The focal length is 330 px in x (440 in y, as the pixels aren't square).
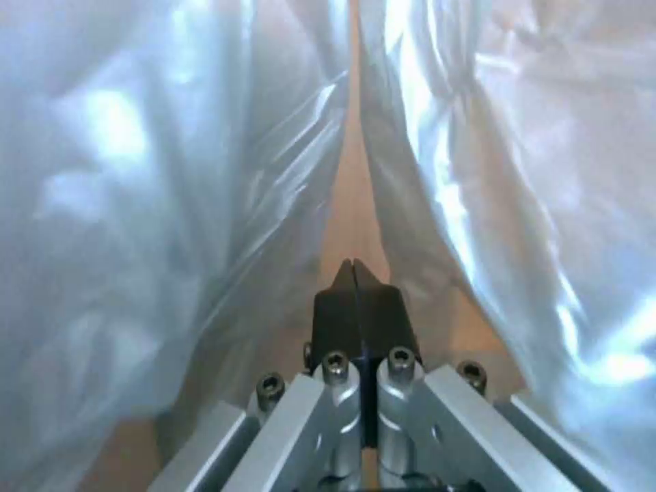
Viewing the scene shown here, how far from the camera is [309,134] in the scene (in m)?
0.118

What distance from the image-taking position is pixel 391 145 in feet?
0.379

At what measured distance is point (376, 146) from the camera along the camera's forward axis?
0.384 feet
